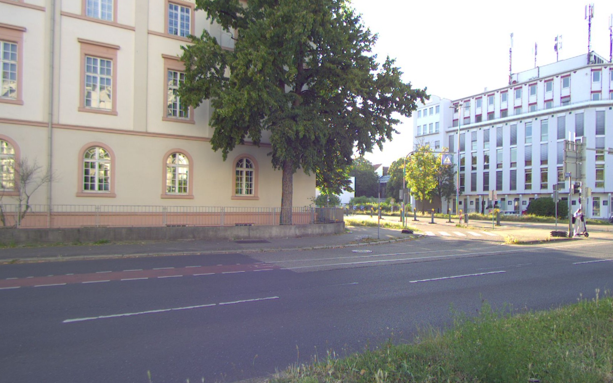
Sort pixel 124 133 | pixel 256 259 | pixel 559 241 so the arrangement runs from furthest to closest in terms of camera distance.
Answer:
1. pixel 124 133
2. pixel 559 241
3. pixel 256 259

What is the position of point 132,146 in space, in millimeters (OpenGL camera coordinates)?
(-8414, 2083, -18826)

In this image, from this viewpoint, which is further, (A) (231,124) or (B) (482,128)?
(B) (482,128)

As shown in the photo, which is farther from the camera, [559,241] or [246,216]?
[246,216]

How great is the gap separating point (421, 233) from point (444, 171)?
4605 centimetres

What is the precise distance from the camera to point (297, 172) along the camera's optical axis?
22.7 meters

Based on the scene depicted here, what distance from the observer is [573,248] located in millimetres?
13406

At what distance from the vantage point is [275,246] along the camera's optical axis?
14.3 m

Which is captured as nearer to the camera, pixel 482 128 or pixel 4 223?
pixel 4 223

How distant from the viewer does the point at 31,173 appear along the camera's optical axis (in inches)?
673

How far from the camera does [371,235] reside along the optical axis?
60.9ft

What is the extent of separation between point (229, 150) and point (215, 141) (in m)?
2.33

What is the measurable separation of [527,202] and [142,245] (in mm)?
56721

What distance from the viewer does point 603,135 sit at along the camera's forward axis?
50.5 m

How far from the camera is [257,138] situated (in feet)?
62.2

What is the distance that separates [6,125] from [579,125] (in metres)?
63.1

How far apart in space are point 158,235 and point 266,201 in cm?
748

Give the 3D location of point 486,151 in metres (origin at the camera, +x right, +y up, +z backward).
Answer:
(31.38, 6.79, -63.84)

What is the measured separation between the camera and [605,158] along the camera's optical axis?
50304 millimetres

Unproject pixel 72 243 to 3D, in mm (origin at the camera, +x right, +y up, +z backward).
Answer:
(-8113, -1757, -13485)

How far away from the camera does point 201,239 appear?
1548cm

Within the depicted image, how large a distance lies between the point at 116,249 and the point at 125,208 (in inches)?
277

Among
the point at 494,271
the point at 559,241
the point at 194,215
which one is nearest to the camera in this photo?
the point at 494,271
